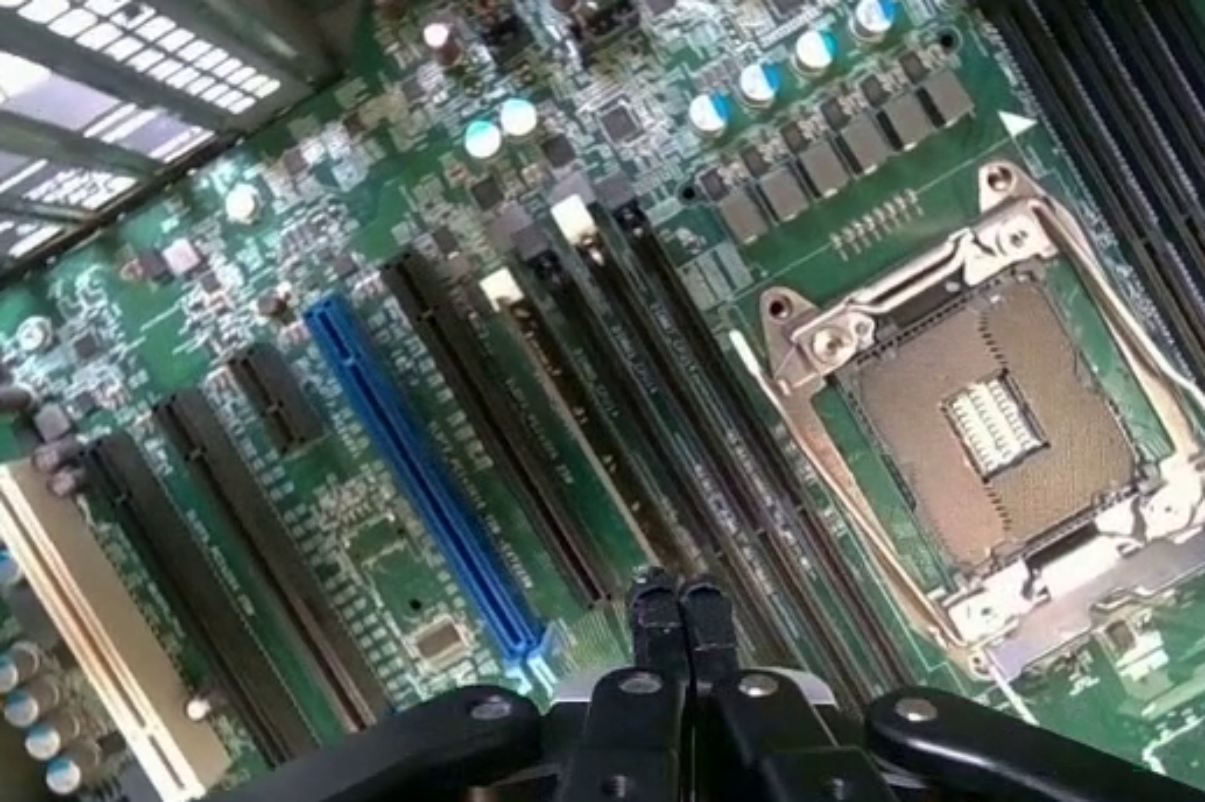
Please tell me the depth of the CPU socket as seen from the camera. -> ~20.5 cm
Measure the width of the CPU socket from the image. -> ~7.8 cm
